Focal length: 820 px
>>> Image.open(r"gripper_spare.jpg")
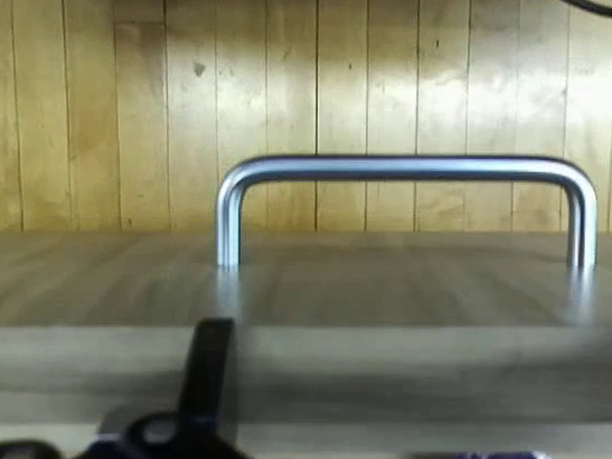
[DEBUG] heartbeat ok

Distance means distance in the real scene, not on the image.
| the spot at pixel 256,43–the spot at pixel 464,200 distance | 11.9 in |
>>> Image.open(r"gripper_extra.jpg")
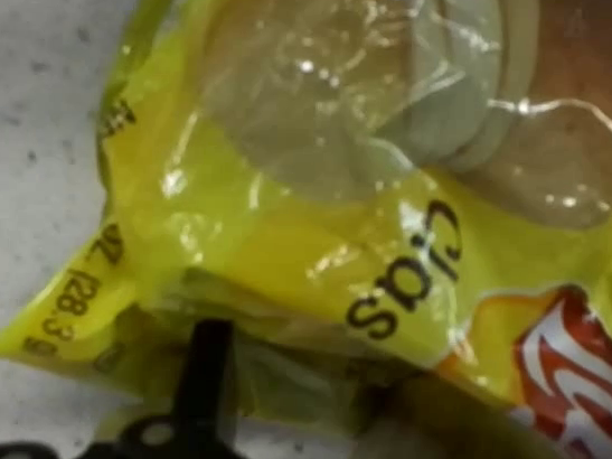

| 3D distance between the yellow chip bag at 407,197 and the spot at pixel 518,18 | 1.2 in |
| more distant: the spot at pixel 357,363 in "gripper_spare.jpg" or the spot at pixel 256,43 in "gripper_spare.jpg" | the spot at pixel 256,43 in "gripper_spare.jpg" |
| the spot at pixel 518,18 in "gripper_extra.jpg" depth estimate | 4.8 in |
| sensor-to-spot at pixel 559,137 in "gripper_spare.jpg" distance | 38.1 in |
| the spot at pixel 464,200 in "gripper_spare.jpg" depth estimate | 38.3 in |
